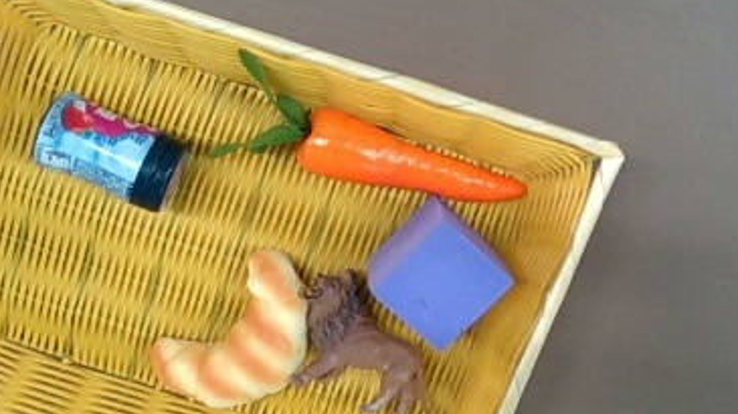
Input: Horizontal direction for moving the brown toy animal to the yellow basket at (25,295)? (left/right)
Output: Left
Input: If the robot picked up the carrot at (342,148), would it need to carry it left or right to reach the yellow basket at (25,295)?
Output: Left
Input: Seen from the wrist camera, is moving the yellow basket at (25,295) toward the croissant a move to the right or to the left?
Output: Right
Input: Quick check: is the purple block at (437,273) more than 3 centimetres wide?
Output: Yes
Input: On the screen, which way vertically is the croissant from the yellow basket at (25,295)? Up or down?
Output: Down
